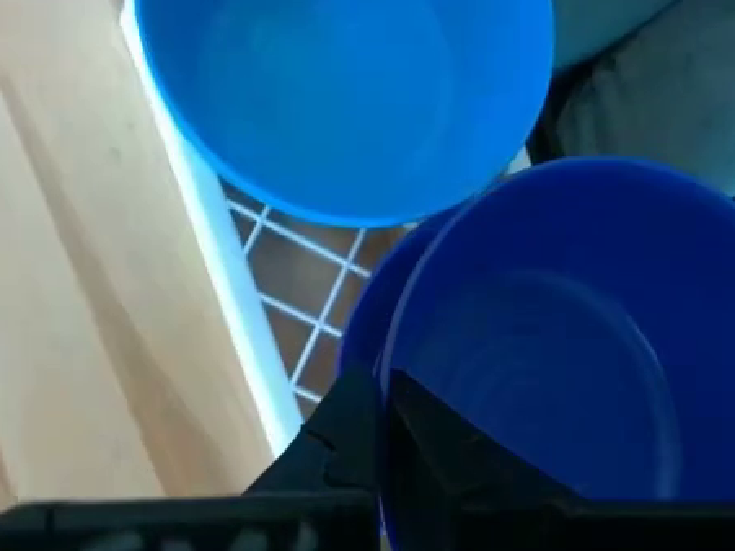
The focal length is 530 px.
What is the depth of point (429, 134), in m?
0.19
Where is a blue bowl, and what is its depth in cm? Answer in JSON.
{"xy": [354, 105], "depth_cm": 18.3}
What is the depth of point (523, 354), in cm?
13.9
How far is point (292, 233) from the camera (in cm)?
19.4
